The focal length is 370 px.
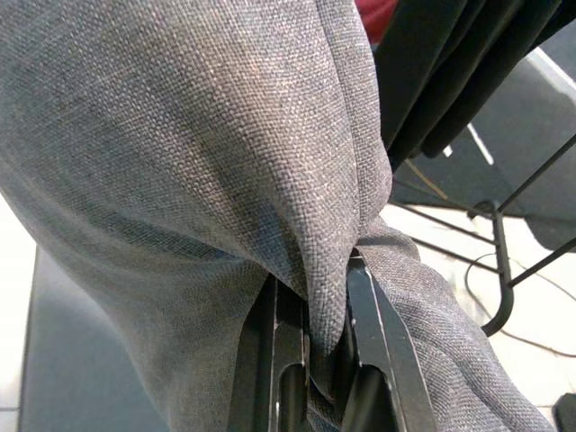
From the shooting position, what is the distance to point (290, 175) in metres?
0.062

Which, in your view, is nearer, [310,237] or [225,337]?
[310,237]

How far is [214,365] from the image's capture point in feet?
0.372

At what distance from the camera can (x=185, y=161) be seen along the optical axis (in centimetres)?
6.5

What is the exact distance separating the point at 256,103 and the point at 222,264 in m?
0.047

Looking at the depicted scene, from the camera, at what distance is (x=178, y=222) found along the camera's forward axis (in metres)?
0.075

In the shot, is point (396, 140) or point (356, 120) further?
point (396, 140)

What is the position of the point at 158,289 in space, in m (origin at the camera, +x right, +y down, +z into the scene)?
(-0.043, 0.024, 0.118)

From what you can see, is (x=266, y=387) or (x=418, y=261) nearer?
(x=266, y=387)

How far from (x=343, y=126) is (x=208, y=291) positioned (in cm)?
6.4

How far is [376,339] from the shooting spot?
0.069m

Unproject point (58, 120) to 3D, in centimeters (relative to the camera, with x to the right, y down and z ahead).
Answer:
(-4.3, -1.8, 6.8)

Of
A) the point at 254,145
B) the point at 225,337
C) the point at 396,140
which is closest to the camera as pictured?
the point at 254,145

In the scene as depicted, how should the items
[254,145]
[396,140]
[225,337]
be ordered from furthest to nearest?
[396,140] > [225,337] > [254,145]

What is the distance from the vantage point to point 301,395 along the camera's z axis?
0.065 m

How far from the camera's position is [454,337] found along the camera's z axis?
0.103 m

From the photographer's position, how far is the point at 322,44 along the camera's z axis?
73mm

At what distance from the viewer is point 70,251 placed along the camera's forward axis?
11.3 centimetres

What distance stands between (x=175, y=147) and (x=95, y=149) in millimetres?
17

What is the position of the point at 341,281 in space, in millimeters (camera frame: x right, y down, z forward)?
(10, 13, 71)

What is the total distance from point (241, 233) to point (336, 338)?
1.11 inches

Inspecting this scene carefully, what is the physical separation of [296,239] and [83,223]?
5.9 cm

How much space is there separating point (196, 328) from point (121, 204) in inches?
2.28
